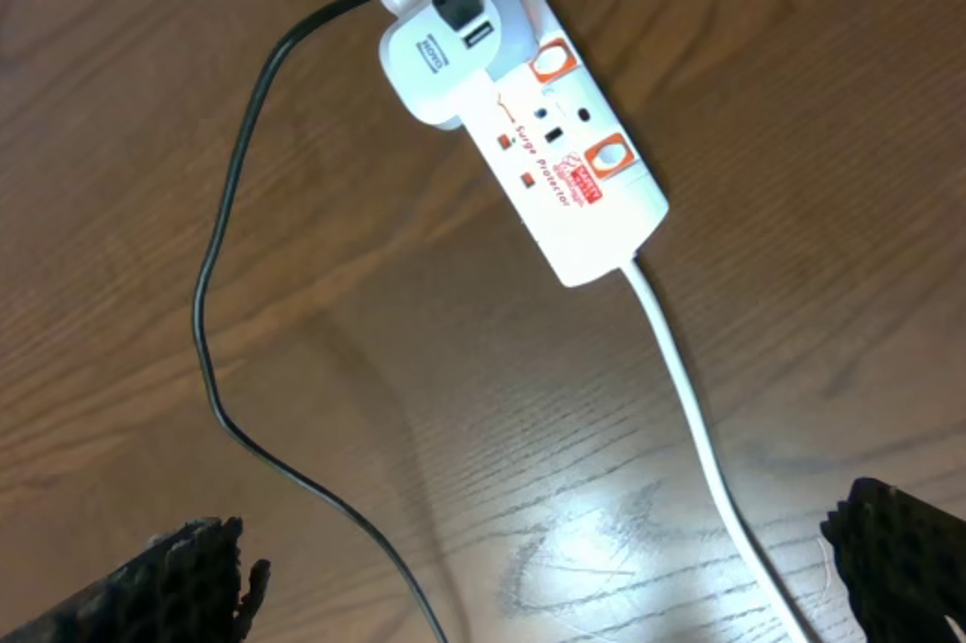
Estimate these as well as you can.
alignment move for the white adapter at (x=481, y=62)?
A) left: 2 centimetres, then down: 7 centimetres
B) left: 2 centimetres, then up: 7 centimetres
B
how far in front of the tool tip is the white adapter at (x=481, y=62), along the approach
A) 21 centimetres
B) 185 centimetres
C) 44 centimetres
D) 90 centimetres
A
